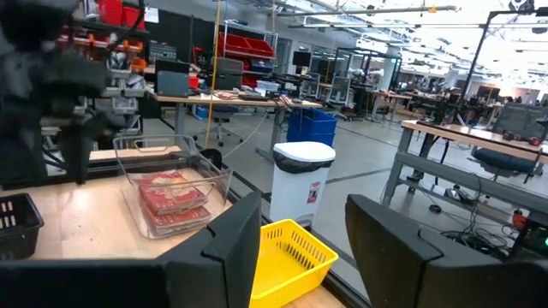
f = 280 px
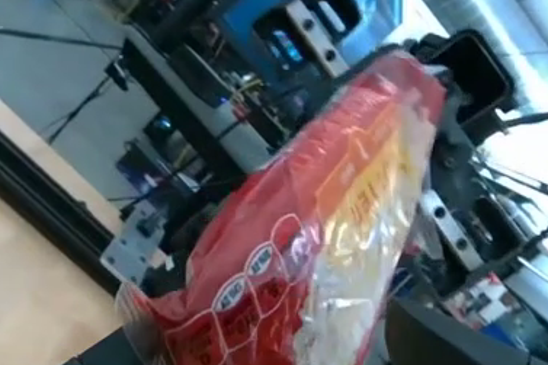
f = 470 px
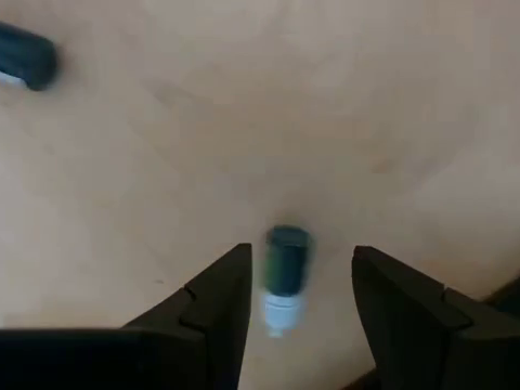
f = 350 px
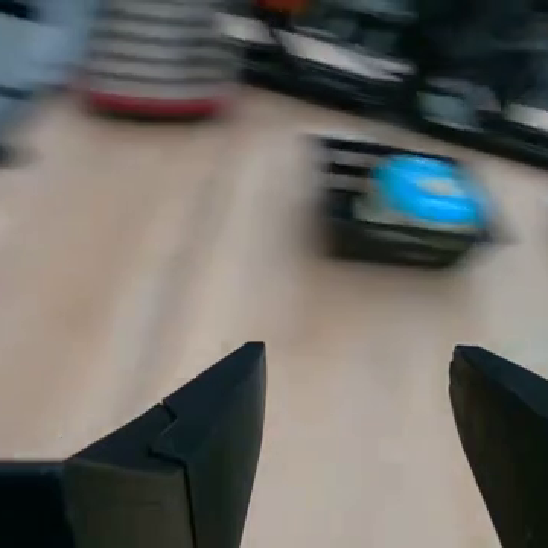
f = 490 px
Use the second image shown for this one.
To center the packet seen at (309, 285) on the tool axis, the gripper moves 0.4 cm right and 1.3 cm up.
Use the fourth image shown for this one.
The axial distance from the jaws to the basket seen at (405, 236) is 27.3 cm.
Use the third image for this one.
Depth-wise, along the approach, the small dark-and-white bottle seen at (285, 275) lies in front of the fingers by 3.3 cm.
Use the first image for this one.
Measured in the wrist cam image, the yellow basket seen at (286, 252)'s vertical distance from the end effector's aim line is 26.2 cm down.
